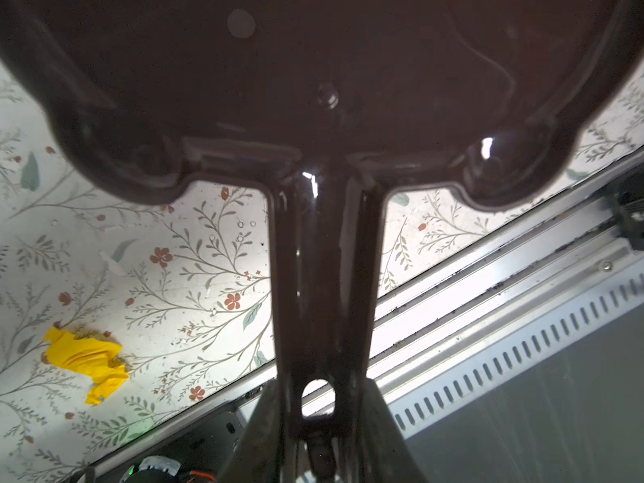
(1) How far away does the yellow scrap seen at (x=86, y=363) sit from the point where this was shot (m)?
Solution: 0.243m
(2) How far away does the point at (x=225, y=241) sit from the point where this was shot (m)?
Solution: 0.258m
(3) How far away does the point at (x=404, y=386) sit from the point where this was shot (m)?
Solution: 0.273m
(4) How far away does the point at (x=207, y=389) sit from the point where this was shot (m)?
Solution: 0.267m
